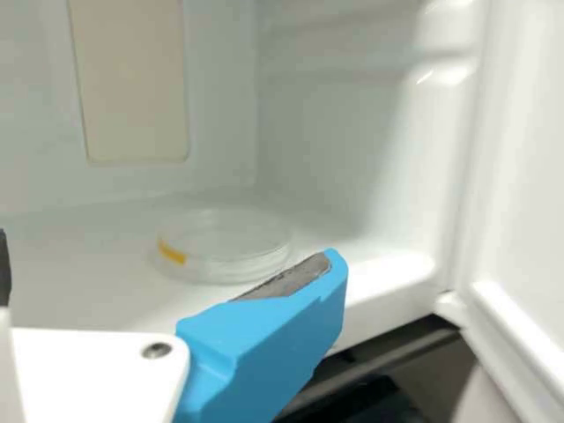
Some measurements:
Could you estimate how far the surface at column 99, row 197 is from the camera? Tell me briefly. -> 416 mm or so.
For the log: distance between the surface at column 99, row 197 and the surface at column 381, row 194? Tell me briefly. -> The distance is about 288 mm.
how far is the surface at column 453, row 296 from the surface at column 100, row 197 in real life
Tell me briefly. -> Around 347 mm, point to point.
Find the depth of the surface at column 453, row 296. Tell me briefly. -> About 274 mm from the camera.
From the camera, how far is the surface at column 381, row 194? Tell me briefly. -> Roughly 312 mm from the viewpoint.
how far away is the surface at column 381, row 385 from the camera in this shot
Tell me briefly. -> It's 265 mm away.
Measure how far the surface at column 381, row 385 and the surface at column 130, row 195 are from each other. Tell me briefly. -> My estimate is 312 mm.
